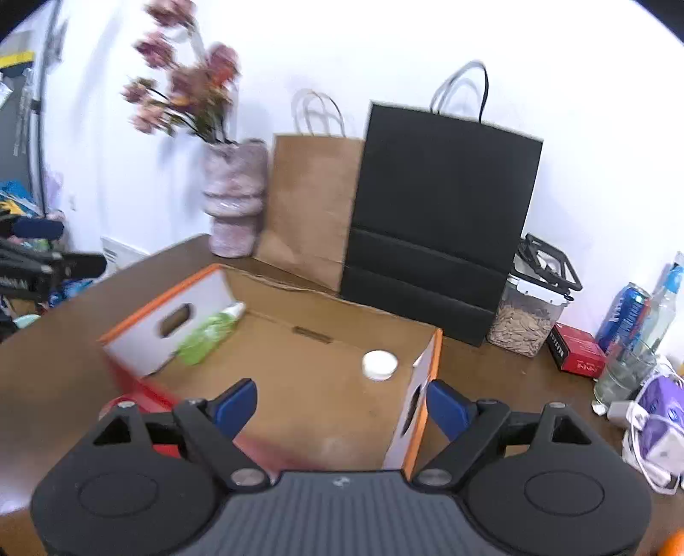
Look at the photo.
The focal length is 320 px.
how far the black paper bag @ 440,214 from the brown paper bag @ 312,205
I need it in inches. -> I get 9.2 in.
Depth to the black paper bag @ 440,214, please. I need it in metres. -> Roughly 0.420 m.
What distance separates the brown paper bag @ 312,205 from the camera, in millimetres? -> Somewhere near 543 mm.
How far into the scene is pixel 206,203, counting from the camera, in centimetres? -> Looks like 57.4 cm.
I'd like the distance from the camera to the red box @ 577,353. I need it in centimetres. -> Maybe 41.1 cm.
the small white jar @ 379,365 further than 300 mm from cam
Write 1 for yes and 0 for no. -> 1
